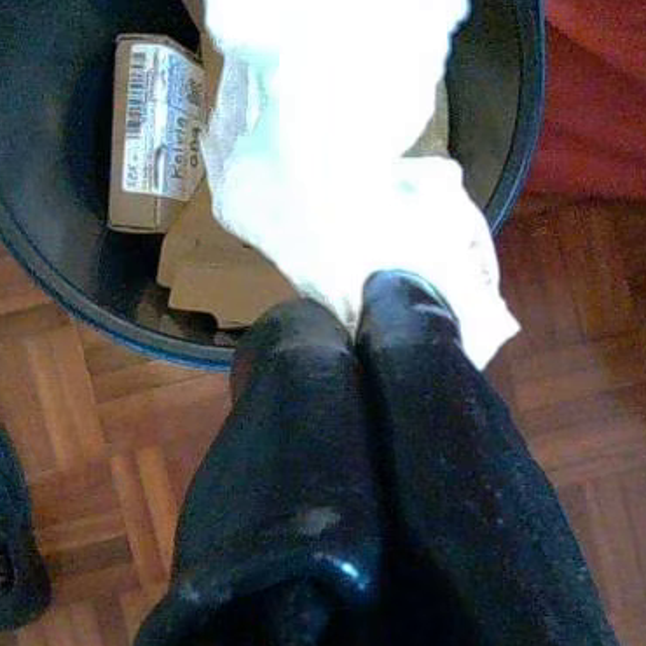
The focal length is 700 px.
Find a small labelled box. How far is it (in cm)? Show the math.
Position in the image: (156, 130)
Edge pixels: (153, 233), (162, 34)
Size in the image = sqrt((162 - 153)**2 + (233 - 34)**2) = 199 px
Actual size ~ 13.1 cm
Distance = focal length * actual size / size in the image = 700 * 13.1 / 199 = 46.1 cm
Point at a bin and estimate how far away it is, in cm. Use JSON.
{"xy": [6, 149], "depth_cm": 37.5}
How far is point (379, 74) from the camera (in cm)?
10.5
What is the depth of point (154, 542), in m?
0.636
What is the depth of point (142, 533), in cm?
63.5
